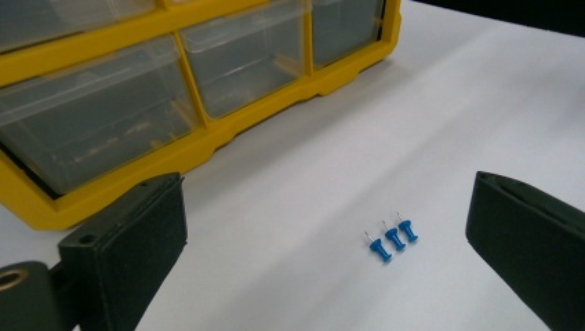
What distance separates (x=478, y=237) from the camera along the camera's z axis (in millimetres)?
87

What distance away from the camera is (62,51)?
16.3 cm

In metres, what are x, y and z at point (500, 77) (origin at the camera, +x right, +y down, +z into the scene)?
(0.231, -0.097, 0.329)

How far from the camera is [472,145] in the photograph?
0.256 meters

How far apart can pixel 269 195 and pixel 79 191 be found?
0.445 ft

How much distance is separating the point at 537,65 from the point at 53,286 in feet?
1.499

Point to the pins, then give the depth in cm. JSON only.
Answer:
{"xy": [392, 239], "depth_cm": 19.5}

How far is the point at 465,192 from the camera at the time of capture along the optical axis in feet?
0.724

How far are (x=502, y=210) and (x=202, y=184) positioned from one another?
0.686 feet

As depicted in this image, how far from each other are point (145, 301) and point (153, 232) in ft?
0.053

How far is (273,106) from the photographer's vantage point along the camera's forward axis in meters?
0.285

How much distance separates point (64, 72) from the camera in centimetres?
16.8

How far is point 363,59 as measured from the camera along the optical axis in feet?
1.097

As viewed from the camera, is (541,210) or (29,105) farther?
(29,105)

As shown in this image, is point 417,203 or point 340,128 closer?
point 417,203

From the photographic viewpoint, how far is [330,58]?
1.044ft

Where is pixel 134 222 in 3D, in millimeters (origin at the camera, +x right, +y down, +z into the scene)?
(-35, 13, 66)

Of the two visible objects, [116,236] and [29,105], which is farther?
[29,105]
